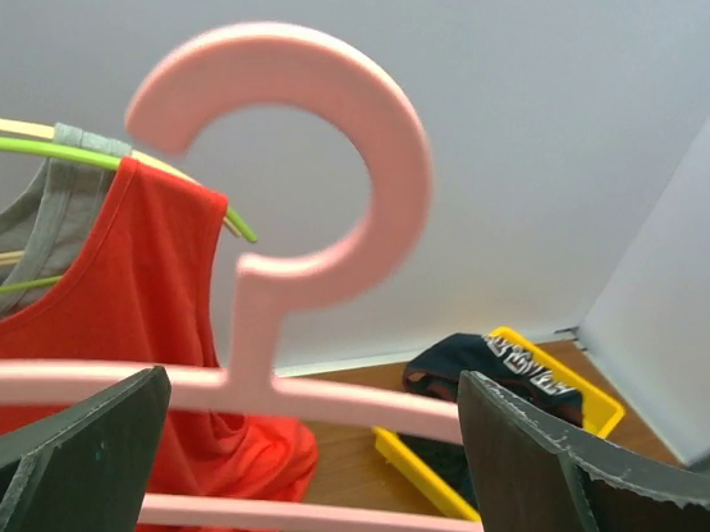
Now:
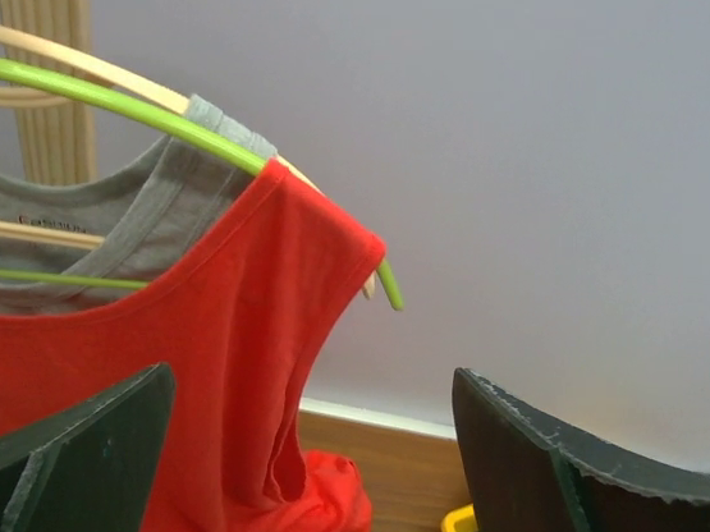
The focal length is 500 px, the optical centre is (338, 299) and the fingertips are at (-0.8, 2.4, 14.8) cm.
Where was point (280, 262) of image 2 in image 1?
[156, 229]
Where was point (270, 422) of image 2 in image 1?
[194, 362]
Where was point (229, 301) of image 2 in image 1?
[128, 269]
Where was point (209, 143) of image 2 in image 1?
[80, 156]
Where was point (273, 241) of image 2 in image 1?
[145, 213]
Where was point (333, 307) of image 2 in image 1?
[206, 253]
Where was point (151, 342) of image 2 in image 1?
[79, 321]
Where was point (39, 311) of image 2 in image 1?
out of view
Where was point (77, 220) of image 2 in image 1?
out of view
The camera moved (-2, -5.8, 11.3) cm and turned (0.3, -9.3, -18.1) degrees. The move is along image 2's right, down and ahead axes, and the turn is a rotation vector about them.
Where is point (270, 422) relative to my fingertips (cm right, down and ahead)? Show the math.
Match in image 1: (194, 362)
Lens distortion: small
Without the rotation = (194, 362) rotated by (-0.3, 9.3, 18.1) degrees = (265, 329)
Disparity in y = 329 − 422 = -93 px
Pixels from centre = 329 − 299 = 30 px
Depth = (focal length × move down − pixels from centre × move ahead) / disparity = (500 × (-5.8) − 30 × 11.3) / (-93) = (-2900 − 339) / (-93) = -3239 / (-93) = 34.8 cm
Right of the camera = (x − centre x) × depth / focal length = (270 − 338) × 34.8 / 500 = -4.7 cm
Down from the camera = (y − centre y) × depth / focal length = (422 − 299) × 34.8 / 500 = 8.6 cm
From the fingertips = (right, down, depth) − fingertips = (-4.7, 8.6, 34.8) − (-0.8, 2.4, 14.8) = (-3.9, 6.2, 20.0) cm
Would the fingertips close on that exact spot? no
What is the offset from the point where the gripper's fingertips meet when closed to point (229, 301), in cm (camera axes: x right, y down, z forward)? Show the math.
Match in image 1: (128, 269)
Lens distortion: small
Without the rotation = (128, 269) rotated by (-0.3, 9.3, 18.1) degrees = (235, 225)
Disparity in y = 225 − 301 = -76 px
Pixels from centre = 225 − 299 = -74 px
Depth = (focal length × move down − pixels from centre × move ahead) / disparity = (500 × (-5.8) − (-74) × 11.3) / (-76) = (-2900 − (-836.2)) / (-76) = -2063.8 / (-76) = 27.2 cm
Right of the camera = (x − centre x) × depth / focal length = (229 − 338) × 27.2 / 500 = -5.9 cm
Down from the camera = (y − centre y) × depth / focal length = (301 − 299) × 27.2 / 500 = 0.1 cm
From the fingertips = (right, down, depth) − fingertips = (-5.9, 0.1, 27.2) − (-0.8, 2.4, 14.8) = (-5.1, -2.3, 12.4) cm
Would the fingertips close on that exact spot? no
